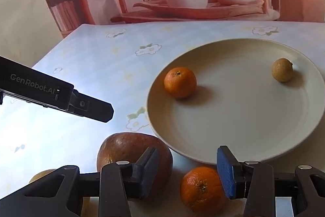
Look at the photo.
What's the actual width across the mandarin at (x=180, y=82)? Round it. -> approximately 4 centimeters
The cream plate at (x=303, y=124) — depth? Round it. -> approximately 22 centimeters
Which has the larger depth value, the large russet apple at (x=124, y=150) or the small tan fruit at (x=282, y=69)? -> the small tan fruit
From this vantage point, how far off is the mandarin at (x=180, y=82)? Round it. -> approximately 28 centimeters
